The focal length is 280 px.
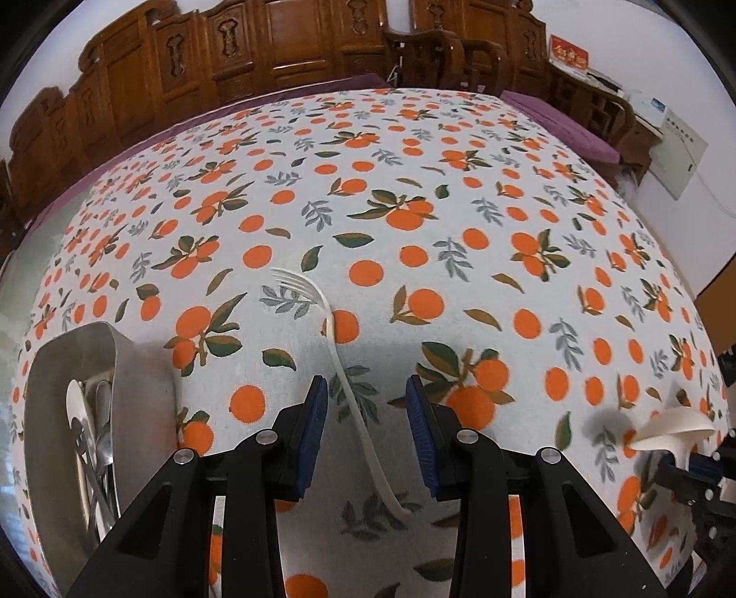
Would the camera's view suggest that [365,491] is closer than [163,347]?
Yes

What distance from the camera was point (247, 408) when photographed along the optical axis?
0.135 metres

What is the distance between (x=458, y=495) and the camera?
0.066 m

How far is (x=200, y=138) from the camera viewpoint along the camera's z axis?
32.5 centimetres

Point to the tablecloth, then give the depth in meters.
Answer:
[460, 184], 0.232 meters

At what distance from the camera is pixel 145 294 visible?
174 millimetres

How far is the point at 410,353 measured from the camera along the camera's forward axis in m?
0.151

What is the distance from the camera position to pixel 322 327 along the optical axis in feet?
0.523

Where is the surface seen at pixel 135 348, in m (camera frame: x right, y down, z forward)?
(-0.123, 0.019, 0.111)

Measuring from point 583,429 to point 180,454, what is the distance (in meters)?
0.197

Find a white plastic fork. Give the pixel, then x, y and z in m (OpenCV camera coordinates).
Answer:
(331, 322), at (-0.020, 0.006, 0.159)

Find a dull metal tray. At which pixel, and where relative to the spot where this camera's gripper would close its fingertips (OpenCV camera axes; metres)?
[143,368], offset (-0.117, -0.006, -0.019)

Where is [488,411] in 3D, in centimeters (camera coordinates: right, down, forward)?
(6.4, 5.2, 13.3)

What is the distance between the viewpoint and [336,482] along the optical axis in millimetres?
117

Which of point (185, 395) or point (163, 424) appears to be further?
point (185, 395)

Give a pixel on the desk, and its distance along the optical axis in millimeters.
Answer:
(460, 161), 256 millimeters

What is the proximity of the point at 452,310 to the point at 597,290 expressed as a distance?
0.137 m

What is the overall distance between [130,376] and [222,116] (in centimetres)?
93.8

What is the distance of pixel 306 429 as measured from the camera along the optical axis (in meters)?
0.085

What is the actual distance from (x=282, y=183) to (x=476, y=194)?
177 mm
